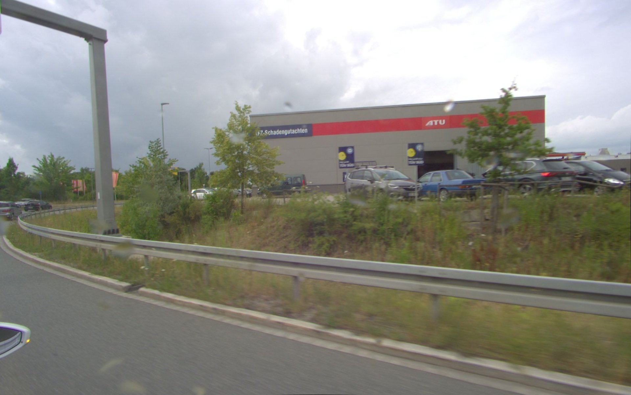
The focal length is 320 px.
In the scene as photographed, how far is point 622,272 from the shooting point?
885 centimetres

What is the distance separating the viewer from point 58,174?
68532mm

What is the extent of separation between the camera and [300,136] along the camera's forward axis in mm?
27963

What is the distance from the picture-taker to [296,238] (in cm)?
1147

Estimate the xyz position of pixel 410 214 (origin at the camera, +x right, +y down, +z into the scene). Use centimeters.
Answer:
(334, 38, 1136)

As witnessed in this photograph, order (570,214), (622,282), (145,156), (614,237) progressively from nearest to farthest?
(622,282) → (614,237) → (570,214) → (145,156)

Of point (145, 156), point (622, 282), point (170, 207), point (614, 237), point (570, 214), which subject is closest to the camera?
point (622, 282)

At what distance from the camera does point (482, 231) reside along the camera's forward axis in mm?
10757

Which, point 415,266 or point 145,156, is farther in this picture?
point 145,156

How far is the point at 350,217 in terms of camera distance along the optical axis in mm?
11101

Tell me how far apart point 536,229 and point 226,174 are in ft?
37.5

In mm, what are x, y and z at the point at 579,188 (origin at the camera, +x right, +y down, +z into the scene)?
(9107, -504, 11132)

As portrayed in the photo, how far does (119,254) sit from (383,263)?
7.32 metres

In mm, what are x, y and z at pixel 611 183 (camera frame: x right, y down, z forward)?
(11460, -759, 12523)

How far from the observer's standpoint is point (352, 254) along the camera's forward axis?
10.4m

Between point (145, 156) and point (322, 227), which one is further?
point (145, 156)

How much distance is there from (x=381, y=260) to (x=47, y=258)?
31.2ft

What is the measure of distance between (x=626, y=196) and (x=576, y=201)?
62.5 inches

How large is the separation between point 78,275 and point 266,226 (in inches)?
256

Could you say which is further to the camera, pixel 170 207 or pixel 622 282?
pixel 170 207

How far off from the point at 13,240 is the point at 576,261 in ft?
65.0

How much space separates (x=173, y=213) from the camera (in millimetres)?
18087

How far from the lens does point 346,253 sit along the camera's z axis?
34.4 ft
